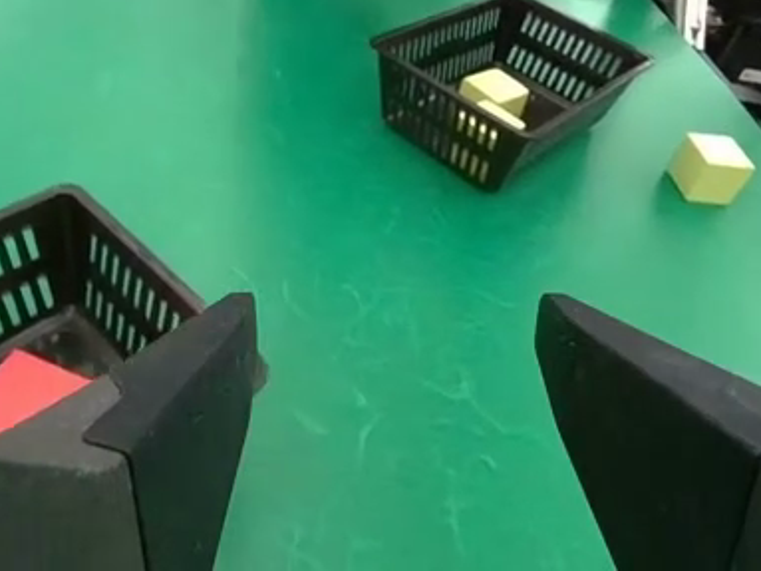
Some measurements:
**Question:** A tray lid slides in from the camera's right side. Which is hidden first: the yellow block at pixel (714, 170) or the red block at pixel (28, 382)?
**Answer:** the yellow block

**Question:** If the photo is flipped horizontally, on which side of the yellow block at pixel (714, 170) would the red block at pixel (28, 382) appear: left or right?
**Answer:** right

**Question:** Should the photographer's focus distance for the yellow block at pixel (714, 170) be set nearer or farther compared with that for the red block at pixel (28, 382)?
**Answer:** farther

